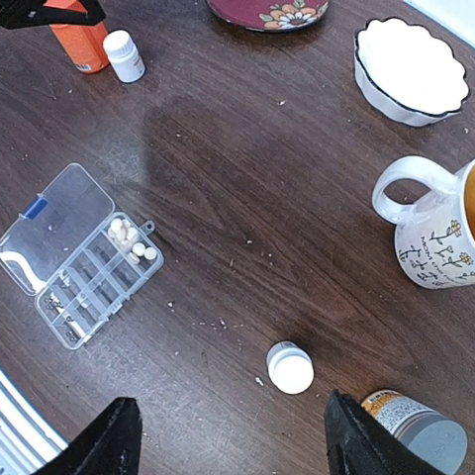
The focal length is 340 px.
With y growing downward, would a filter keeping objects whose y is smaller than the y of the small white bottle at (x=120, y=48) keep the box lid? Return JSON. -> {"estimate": "no"}
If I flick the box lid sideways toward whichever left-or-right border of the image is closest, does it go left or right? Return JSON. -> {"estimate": "left"}
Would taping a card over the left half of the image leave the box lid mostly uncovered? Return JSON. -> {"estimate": "no"}
